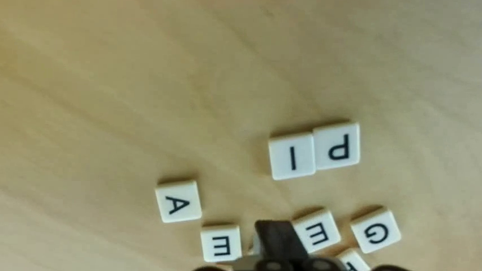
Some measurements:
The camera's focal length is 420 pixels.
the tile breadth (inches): 0.8
